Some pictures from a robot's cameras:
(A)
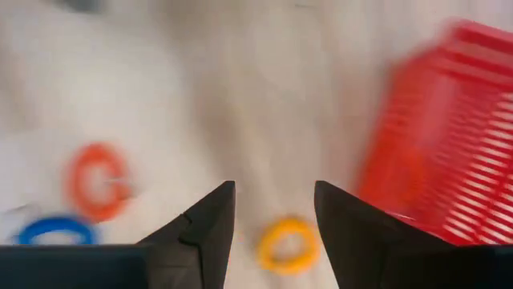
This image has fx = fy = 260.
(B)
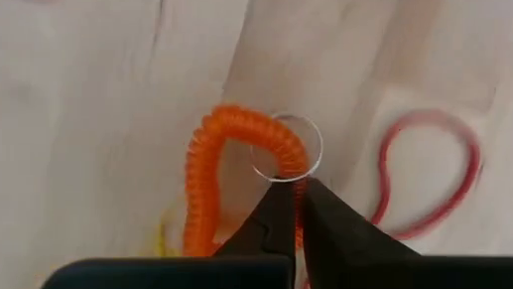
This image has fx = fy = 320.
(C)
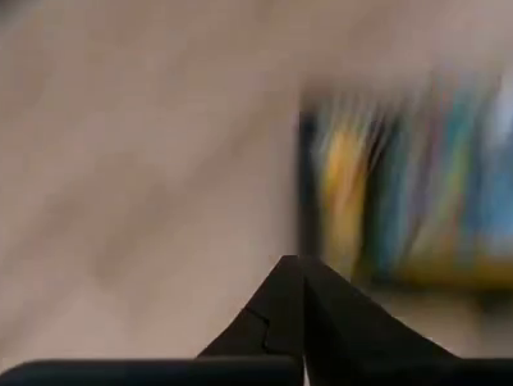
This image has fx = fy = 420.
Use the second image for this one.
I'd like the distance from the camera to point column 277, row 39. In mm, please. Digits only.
110
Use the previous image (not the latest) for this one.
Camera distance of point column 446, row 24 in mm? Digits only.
113
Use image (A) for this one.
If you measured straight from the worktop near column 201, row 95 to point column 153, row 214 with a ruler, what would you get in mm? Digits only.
102
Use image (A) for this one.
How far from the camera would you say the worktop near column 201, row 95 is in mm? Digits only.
190
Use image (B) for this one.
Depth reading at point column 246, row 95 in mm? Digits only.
112
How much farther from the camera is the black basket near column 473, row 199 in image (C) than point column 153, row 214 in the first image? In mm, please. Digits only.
33
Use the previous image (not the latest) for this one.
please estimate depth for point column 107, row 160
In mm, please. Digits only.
111
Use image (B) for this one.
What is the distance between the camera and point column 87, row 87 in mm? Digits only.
108
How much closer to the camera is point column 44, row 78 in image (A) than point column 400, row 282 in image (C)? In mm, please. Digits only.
56
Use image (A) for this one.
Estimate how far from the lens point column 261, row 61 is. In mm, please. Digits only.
187
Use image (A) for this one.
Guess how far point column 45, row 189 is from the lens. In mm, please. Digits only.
198
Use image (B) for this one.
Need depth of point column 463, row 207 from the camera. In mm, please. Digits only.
123
